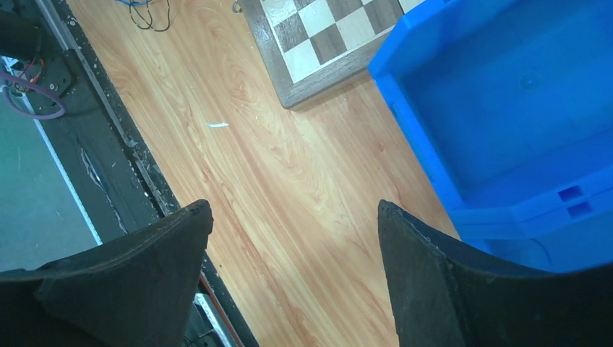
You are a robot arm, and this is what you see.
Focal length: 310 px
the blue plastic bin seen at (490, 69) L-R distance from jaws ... 0.18 metres to the right
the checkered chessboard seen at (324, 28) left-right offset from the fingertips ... 0.03 metres to the right
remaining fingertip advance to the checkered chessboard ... 0.22 metres
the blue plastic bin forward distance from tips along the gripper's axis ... 0.17 metres
